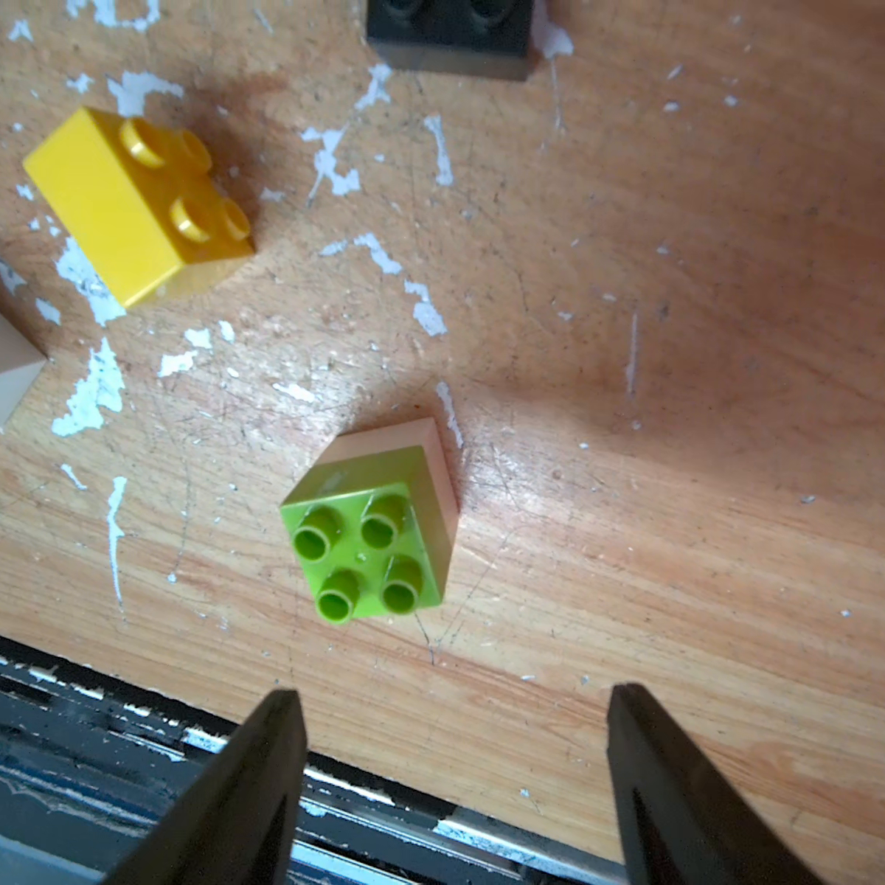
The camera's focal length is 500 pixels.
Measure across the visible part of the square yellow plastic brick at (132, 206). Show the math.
Physical span ≈ 3.6 cm
Opposite edges: (78, 244), (208, 154)
Span in pixels = √((208 - 78)² + (244 - 154)²) = 158 px
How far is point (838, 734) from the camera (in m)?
0.165
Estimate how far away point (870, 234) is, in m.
0.115
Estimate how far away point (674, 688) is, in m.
0.166
